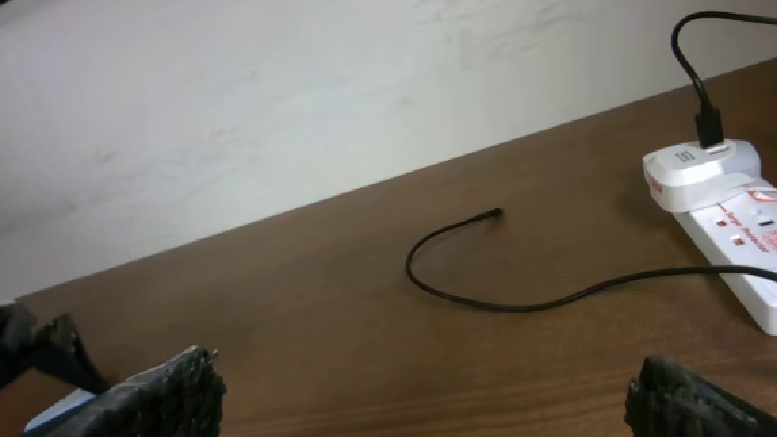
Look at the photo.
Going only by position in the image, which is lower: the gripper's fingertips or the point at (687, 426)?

In the image, the point at (687, 426) appears lower than the gripper's fingertips.

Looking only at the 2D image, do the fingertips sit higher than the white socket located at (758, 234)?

No.

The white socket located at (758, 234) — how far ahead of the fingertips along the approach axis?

Estimated 0.180 m.

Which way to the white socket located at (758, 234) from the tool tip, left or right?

I'm going with right.

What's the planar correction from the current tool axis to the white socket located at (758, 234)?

You'd move 0.212 m to the right and 0.059 m down.

